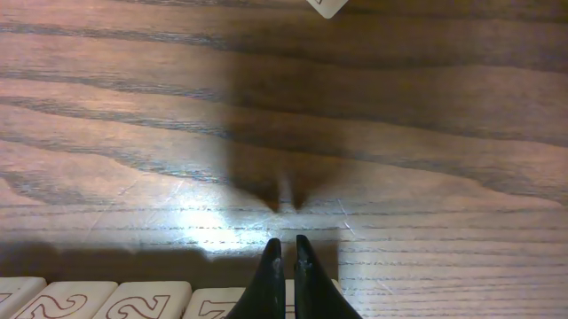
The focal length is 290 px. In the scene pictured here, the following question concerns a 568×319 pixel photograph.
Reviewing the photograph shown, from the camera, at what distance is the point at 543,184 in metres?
0.107

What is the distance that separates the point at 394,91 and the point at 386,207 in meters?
0.043

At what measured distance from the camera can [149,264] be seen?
11.6 cm

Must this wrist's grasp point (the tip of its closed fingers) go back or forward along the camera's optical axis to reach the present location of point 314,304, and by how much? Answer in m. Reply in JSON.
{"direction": "back", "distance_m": 0.037}

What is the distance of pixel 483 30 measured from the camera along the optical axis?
0.095 metres

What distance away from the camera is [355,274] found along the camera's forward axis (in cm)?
11.7

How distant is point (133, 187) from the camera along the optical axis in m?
0.109

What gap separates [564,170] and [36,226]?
203 millimetres

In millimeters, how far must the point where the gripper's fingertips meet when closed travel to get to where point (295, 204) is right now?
24

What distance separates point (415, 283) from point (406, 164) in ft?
0.170

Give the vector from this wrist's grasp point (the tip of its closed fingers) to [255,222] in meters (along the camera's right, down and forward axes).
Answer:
(-0.010, -0.010, 0.017)

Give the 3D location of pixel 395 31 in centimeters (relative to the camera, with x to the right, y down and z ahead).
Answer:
(3.8, -4.2, 9.5)

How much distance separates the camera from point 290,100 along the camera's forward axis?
3.97 inches

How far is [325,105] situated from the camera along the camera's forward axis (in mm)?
101

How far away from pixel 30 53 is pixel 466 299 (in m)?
0.190

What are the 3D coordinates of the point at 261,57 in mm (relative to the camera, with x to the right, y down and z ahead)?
(-7, -34, 98)

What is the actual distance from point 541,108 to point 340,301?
10.2 centimetres

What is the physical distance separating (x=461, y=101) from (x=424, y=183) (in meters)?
0.032

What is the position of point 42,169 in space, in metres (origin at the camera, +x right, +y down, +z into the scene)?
(-0.090, 0.004, 0.107)

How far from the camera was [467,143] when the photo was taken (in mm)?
104

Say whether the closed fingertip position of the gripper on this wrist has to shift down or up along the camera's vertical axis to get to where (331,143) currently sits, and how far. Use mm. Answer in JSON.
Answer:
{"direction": "up", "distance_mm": 40}

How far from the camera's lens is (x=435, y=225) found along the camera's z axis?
111 mm
